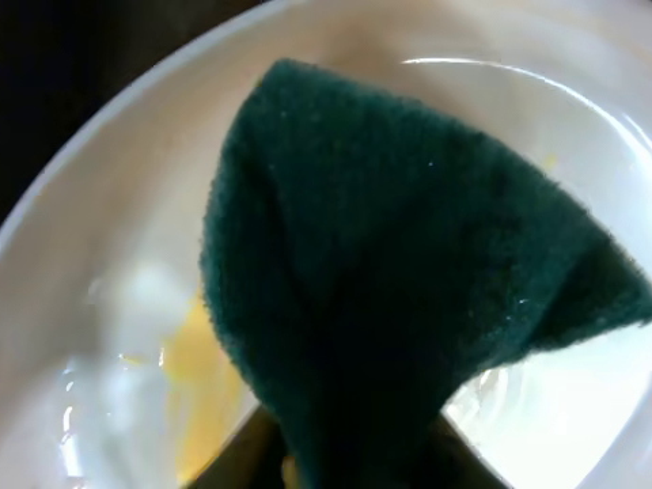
1. Tell me how far the end effector's fingertips are from the plate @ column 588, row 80.
87 mm.
